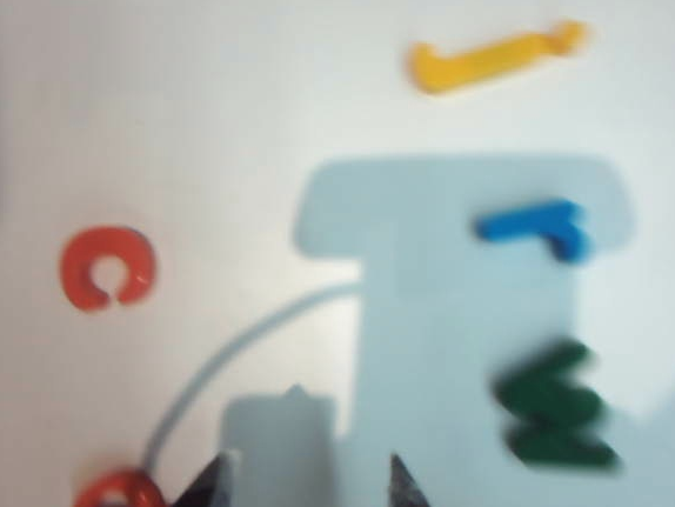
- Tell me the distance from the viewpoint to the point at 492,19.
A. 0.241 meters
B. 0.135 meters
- B
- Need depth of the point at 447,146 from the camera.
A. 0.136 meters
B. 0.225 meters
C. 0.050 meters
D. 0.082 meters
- A
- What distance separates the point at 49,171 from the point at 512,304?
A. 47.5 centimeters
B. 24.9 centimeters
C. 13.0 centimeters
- C
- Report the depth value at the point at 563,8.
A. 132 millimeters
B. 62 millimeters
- A
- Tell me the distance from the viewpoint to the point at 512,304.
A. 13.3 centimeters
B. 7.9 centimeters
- A
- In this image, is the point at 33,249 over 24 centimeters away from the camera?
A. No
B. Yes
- A
